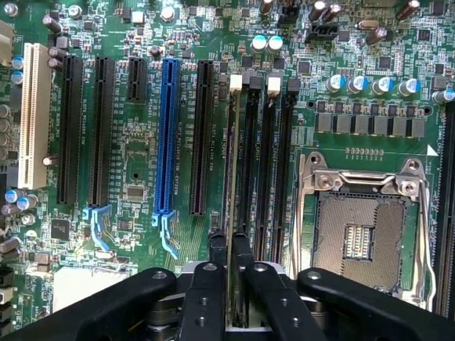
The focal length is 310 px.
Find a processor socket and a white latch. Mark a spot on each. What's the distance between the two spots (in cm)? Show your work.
Processor socket: at (360, 232), depth: about 18.0 cm
White latch: at (236, 83), depth: about 16.6 cm
Difference in the image plane: about 11.2 cm
Depth difference = 18.0 - 16.6 = 1.4 cm
Straight-line distance = sqrt(difference in the image plane^2 + depth difference^2) = sqrt(11.2^2 + 1.4^2) = 11.3 cm
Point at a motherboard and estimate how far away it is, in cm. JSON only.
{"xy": [133, 177], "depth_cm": 19.1}
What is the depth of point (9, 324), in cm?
19.6
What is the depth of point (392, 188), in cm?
17.7
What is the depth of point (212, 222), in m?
0.19
